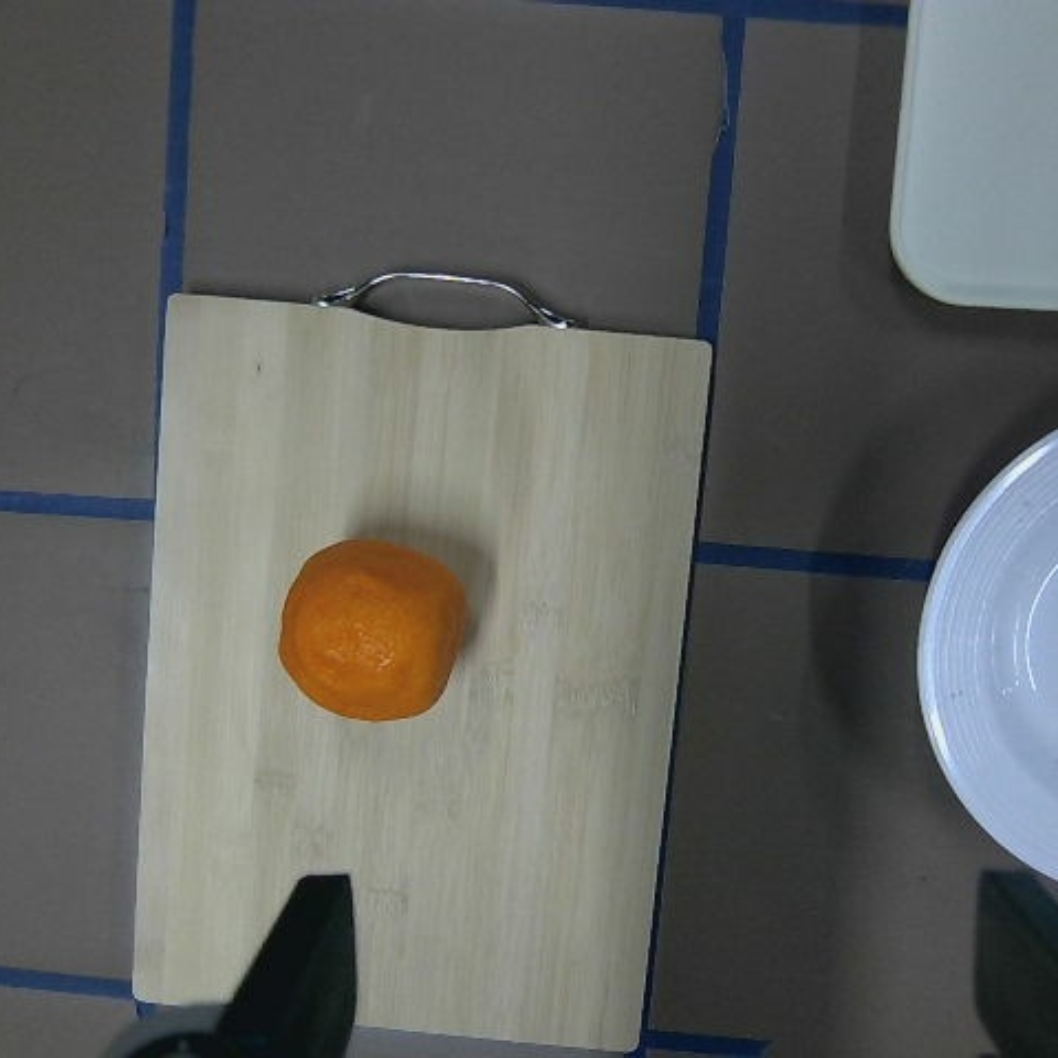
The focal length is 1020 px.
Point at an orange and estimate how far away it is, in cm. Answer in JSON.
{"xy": [378, 611], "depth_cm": 39.8}
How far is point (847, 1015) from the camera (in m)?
0.487
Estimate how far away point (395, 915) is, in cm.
48.0
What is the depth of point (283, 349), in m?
0.452
